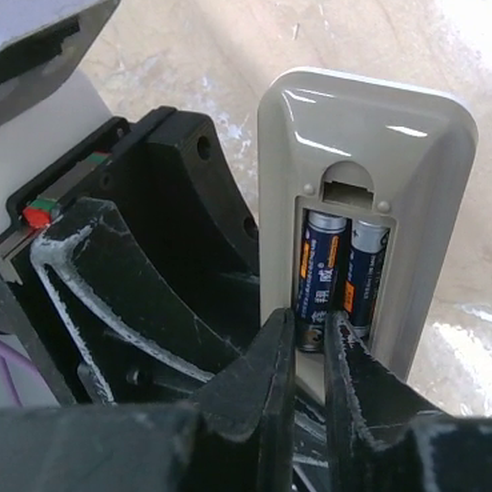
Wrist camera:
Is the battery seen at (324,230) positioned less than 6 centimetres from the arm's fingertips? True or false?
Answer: True
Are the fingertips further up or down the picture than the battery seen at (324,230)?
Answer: Down
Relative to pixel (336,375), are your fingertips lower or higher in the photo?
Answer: Higher
